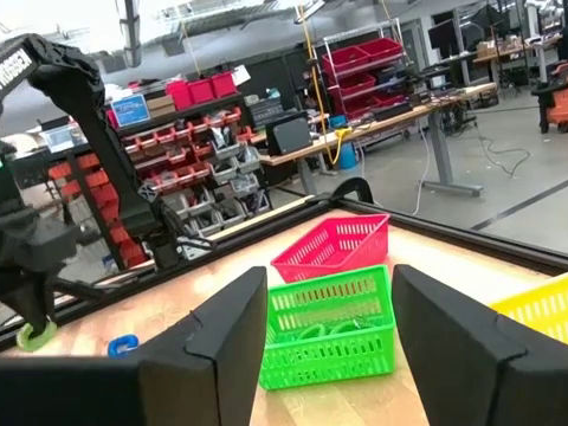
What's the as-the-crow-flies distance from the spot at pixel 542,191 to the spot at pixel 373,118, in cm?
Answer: 125.1 centimetres
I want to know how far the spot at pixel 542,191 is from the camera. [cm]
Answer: 254.8 centimetres
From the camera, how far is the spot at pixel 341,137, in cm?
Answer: 244.2 centimetres
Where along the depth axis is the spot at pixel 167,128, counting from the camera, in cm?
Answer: 224.2 centimetres
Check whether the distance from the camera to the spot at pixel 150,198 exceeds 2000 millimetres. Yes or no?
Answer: no
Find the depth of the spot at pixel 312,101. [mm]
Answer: 5053 millimetres
